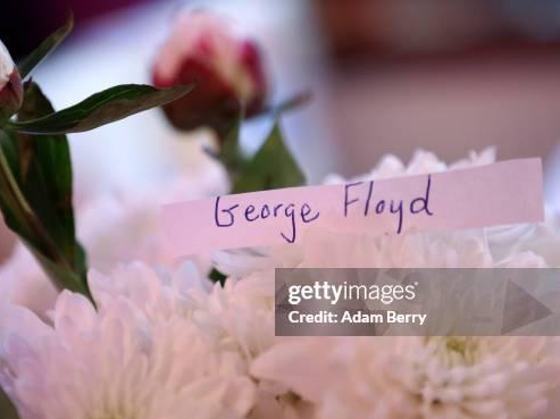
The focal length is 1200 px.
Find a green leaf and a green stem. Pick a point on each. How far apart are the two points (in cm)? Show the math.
Green leaf: at (38, 193), depth ≈ 35.5 cm
Green stem: at (30, 218), depth ≈ 34.4 cm
Difference in the image plane ≈ 0.8 cm
Depth difference = 35.5 - 34.4 = 1.1 cm
Total distance = sqrt(difference in the image plane^2 + depth difference^2) = sqrt(0.8^2 + 1.1^2) = 1.4 cm
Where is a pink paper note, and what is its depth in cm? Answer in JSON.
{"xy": [360, 209], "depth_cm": 29.9}
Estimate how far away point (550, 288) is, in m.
0.293
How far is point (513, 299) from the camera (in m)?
0.290
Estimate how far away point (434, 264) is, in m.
0.290
